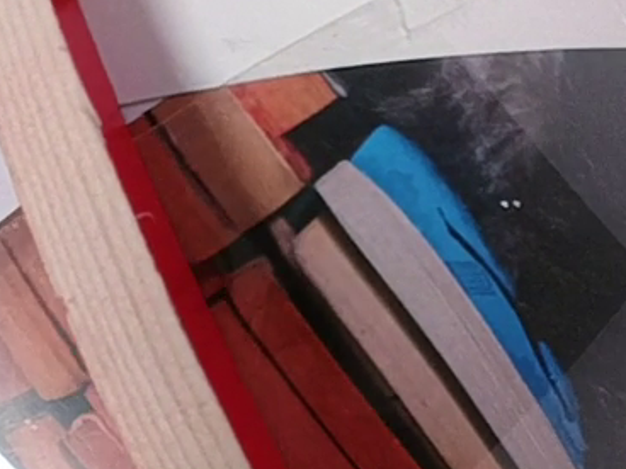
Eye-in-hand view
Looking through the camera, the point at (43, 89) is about 0.081 m away.
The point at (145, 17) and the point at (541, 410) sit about 0.101 m from each other.
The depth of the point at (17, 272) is 0.097 m.
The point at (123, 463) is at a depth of 0.095 m.
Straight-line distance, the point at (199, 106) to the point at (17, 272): 0.045 m.
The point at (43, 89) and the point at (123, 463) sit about 0.066 m from each other.
